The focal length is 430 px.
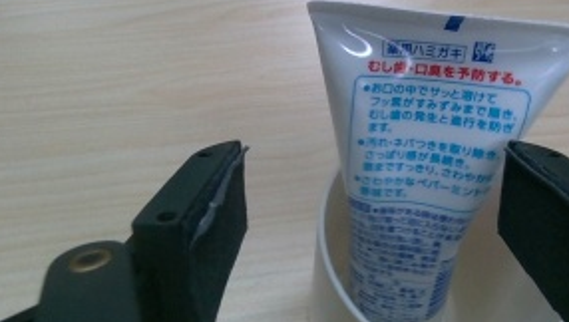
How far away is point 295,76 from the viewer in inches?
11.10

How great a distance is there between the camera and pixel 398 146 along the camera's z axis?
11.2 centimetres

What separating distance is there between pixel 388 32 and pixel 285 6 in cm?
23.3

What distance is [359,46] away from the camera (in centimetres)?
10.7

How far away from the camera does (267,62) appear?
288 mm

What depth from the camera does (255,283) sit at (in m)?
0.209

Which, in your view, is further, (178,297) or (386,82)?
(386,82)

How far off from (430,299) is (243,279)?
0.102 m

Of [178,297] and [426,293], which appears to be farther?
[426,293]

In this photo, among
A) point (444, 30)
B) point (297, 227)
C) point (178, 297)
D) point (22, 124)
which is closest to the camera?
point (178, 297)

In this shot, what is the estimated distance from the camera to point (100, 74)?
27.7cm

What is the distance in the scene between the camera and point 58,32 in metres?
0.295

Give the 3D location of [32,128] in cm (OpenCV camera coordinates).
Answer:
(-13.8, -1.9, 25.4)

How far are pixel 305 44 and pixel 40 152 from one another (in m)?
0.172

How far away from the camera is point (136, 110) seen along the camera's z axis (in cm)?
26.3

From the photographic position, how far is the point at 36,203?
22.9 cm

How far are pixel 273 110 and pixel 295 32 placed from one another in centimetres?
7.4

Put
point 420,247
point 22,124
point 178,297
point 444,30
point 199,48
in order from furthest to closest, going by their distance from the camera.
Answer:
point 199,48 > point 22,124 > point 420,247 > point 444,30 > point 178,297

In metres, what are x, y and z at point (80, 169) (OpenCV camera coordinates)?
(-0.106, 0.004, 0.240)

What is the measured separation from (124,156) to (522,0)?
1.080ft

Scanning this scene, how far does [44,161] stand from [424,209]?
20.7 cm

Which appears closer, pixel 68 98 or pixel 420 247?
pixel 420 247

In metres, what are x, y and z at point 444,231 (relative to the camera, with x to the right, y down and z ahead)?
(0.045, 0.020, 0.118)
